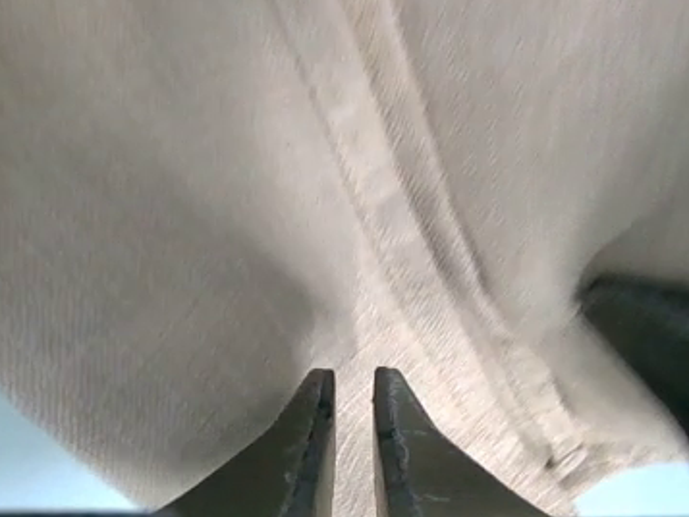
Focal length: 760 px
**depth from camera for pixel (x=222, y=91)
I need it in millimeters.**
Roughly 117 mm from the viewpoint.

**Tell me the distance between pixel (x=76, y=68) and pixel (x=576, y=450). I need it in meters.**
It comes to 0.186 m.

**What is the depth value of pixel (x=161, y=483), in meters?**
0.128 m or so.

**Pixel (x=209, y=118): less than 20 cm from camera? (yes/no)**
Yes

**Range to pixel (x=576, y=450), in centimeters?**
Roughly 22.8 cm.

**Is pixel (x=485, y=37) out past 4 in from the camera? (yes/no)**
Yes

